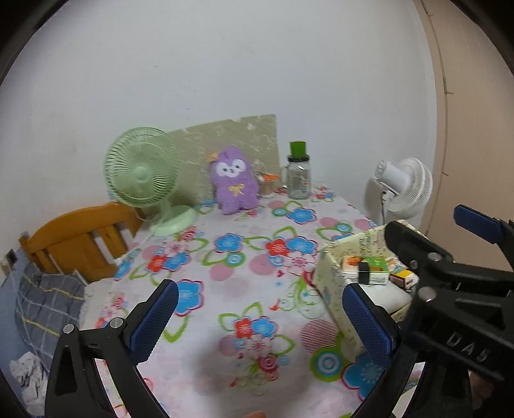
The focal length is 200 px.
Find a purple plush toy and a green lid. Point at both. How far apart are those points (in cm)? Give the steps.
Purple plush toy: at (234, 183), depth: about 59.2 cm
Green lid: at (297, 145), depth: about 56.7 cm
Difference in the image plane: about 22.5 cm
Depth difference = 59.2 - 56.7 = 2.5 cm
Distance = sqrt(difference in the image plane^2 + depth difference^2) = sqrt(22.5^2 + 2.5^2) = 22.6 cm
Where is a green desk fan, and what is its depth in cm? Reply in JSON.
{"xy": [141, 163], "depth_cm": 39.9}
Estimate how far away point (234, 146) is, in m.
0.654
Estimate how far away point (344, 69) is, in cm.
56.1
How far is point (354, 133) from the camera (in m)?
0.713
